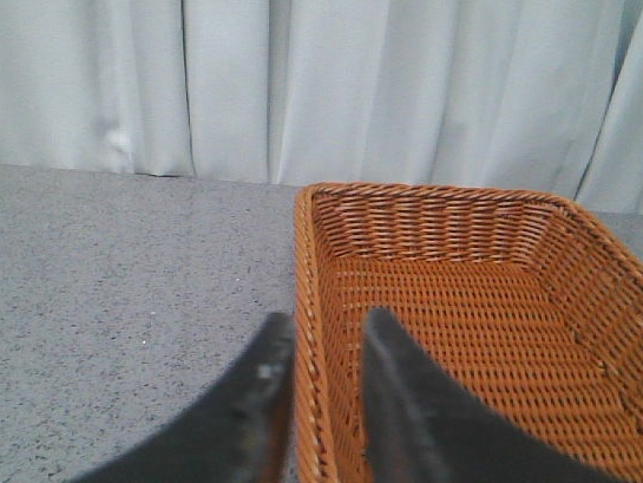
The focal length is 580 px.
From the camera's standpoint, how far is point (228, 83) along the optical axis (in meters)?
0.579

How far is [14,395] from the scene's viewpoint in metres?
0.346

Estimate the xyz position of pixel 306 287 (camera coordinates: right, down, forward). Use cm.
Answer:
(-0.9, 2.7, 34.8)

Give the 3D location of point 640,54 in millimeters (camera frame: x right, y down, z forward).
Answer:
(314, -184, 569)

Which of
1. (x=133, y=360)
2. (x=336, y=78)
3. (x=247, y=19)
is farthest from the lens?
(x=336, y=78)

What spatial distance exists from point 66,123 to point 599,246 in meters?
0.521

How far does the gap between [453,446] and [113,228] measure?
0.504 meters

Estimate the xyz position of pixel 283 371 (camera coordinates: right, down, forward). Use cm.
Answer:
(-0.7, 2.2, 10.2)

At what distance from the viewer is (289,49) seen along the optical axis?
57.5 centimetres

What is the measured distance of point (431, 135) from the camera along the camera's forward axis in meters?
0.620

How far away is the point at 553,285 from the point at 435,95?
0.238 m

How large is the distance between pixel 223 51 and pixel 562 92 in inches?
13.32

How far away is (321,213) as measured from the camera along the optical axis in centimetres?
48.2

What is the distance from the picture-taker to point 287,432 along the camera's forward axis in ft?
0.340

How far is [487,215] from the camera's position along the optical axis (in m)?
0.501

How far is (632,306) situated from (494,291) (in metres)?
0.101

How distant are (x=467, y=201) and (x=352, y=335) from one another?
17.2cm

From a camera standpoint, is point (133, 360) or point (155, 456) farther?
point (133, 360)

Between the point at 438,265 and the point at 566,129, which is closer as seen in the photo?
the point at 438,265

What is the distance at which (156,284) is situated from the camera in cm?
45.9

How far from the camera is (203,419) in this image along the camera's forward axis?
7.8cm

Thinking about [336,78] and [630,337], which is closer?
[630,337]

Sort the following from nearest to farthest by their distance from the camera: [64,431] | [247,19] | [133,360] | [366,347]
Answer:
[366,347], [64,431], [133,360], [247,19]
